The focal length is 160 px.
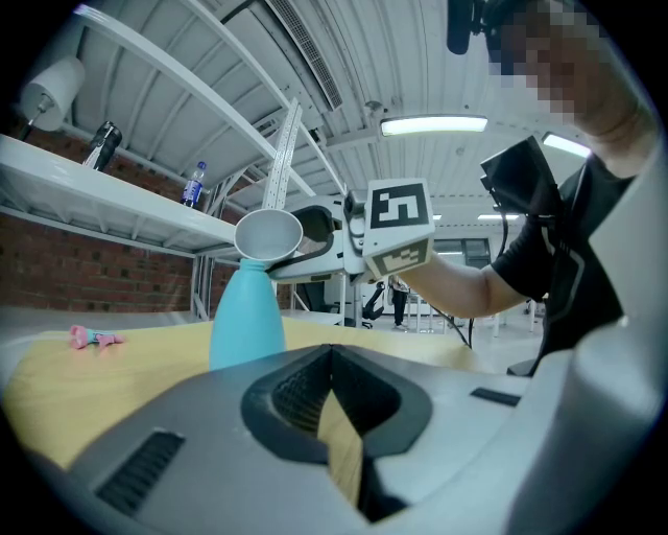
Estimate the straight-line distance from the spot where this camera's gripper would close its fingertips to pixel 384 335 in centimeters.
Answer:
32.0

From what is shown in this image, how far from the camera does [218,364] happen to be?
0.107 meters

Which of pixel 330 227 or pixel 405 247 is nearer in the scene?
pixel 405 247

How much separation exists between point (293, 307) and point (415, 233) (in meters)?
1.668

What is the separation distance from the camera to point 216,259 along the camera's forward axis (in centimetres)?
90.0

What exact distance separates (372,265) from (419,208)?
0.071 metres

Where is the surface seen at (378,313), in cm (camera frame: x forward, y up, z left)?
(302.3, -92.7, -89.0)

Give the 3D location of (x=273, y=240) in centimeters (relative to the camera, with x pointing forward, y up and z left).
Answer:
(20.2, 3.6, 8.0)

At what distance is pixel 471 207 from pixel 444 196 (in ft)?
3.701

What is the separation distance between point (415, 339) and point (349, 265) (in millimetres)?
309

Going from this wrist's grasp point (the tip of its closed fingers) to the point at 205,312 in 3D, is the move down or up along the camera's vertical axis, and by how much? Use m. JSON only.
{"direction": "down", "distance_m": 0.188}

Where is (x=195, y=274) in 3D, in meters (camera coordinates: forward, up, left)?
(0.740, -0.038, 0.798)

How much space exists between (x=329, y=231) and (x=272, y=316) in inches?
5.77

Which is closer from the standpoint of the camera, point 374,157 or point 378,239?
point 378,239

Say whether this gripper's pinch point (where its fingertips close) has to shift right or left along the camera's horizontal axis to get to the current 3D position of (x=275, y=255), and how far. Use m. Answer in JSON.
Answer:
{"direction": "left", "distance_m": 0.086}

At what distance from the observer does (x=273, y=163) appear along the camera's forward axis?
0.589 meters

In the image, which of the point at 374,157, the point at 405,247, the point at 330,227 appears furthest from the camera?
the point at 374,157

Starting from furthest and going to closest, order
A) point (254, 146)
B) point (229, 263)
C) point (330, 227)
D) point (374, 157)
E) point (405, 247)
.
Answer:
point (374, 157), point (229, 263), point (254, 146), point (330, 227), point (405, 247)

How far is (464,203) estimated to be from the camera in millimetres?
2803

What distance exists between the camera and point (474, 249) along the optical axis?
14.246 feet

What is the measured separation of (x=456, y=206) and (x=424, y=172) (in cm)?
129.5

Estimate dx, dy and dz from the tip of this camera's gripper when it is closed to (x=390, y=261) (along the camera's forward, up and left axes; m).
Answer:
(0.043, 0.059, -0.049)

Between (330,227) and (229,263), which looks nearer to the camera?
(330,227)

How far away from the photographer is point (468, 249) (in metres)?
4.427

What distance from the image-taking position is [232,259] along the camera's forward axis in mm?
1001

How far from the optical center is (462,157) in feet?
5.954

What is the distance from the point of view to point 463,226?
4.421 metres
